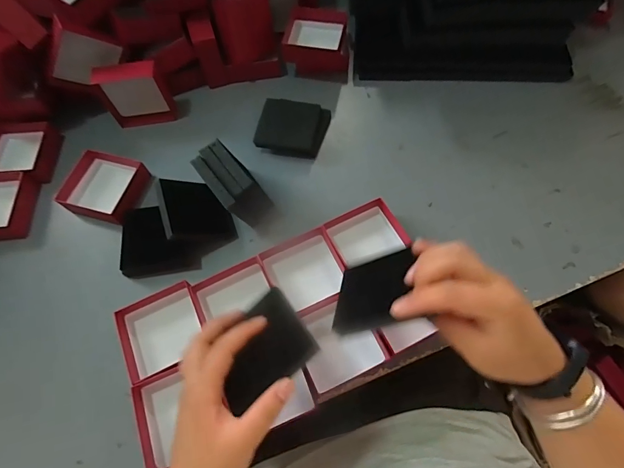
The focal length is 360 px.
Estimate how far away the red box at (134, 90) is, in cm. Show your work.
Opposite edges: (92, 70), (177, 118)
Actual span ≈ 14.6 cm
Apparent span = √((177 − 92)² + (118 − 70)²) = 98 px
Distance from the camera = focal length × actual span / apparent span = 360 × 14.6 / 98 = 53.6 cm
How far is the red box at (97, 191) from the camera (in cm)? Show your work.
Opposite edges: (123, 157), (85, 216)
Actual span ≈ 9.8 cm
Apparent span = √((123 − 85)² + (216 − 157)²) = 70 px
Distance from the camera = focal length × actual span / apparent span = 360 × 9.8 / 70 = 50.4 cm
